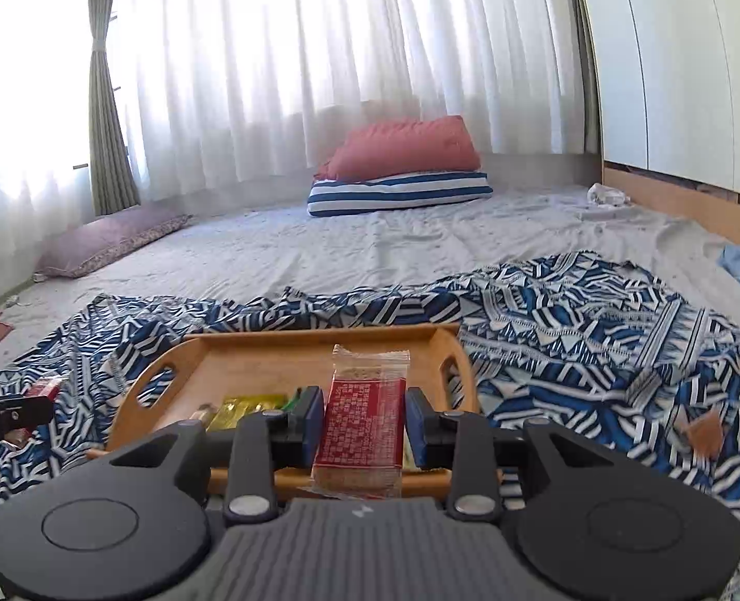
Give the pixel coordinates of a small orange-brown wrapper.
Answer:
[703,432]

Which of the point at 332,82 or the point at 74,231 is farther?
the point at 332,82

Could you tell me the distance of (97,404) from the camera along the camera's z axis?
14.57 inches

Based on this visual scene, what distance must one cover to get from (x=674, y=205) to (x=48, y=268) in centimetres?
227.3

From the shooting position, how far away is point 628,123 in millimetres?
1087

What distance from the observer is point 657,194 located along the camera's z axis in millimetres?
1020

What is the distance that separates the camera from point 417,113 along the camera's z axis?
155.2cm

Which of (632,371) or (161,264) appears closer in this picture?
(632,371)

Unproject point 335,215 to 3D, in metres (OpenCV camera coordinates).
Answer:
(-0.118, -0.296, 1.321)

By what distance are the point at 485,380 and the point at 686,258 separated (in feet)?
2.12

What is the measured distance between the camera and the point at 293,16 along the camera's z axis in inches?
53.21

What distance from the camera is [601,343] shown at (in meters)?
0.43

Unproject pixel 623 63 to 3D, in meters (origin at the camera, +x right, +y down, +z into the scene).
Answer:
(0.932, -0.869, 0.988)

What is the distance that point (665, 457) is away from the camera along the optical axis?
24.4 centimetres

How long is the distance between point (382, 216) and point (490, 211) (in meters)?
0.34

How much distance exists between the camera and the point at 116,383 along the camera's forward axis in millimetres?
433

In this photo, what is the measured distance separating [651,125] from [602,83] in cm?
40.4

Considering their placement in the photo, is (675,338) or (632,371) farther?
(675,338)
